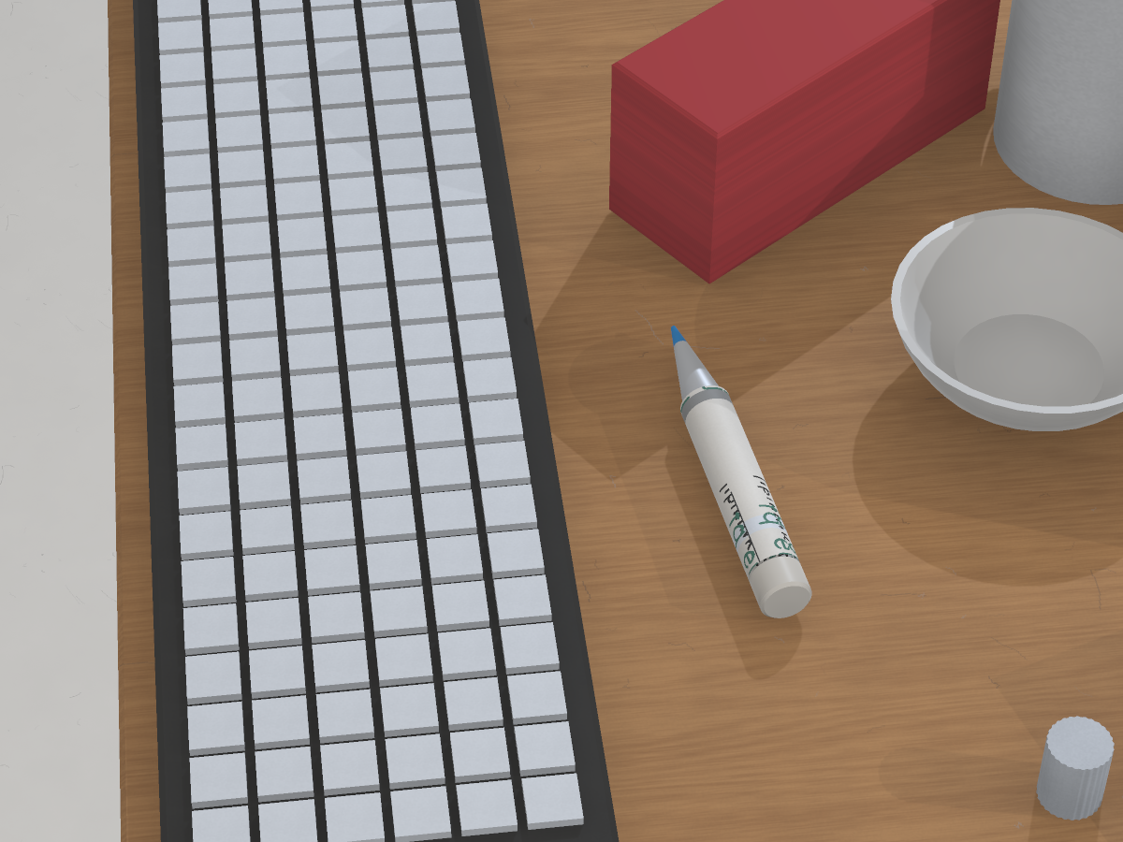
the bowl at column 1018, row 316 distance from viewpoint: 98.2 cm.
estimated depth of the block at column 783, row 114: 96.9 cm.
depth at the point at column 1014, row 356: 96.9 cm.
